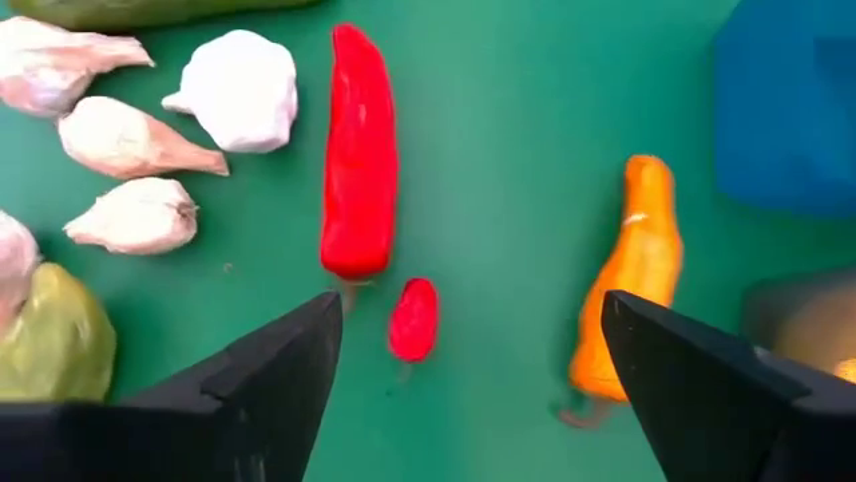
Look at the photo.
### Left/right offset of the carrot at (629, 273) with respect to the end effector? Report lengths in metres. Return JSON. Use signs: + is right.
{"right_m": 0.083}

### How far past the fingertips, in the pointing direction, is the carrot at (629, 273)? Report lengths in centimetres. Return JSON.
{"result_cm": 8.7}

